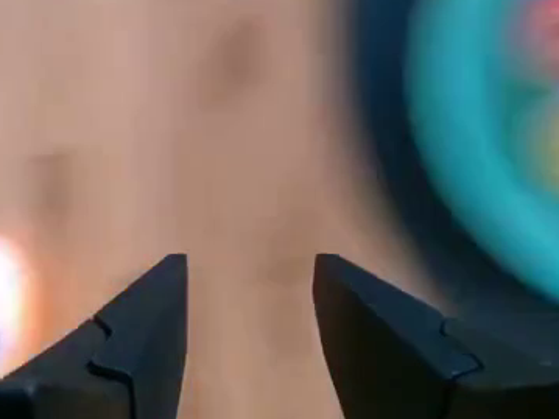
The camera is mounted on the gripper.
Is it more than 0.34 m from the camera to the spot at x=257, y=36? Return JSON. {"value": false}
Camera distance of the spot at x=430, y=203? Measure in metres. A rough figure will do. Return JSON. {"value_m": 0.22}
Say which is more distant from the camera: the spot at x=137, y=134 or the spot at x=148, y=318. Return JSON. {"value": "spot at x=137, y=134"}
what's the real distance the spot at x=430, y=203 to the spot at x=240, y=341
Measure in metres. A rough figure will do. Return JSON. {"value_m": 0.10}
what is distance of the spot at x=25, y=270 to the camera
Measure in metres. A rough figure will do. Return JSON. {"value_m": 0.24}
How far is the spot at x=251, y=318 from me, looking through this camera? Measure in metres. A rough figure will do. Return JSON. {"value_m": 0.23}
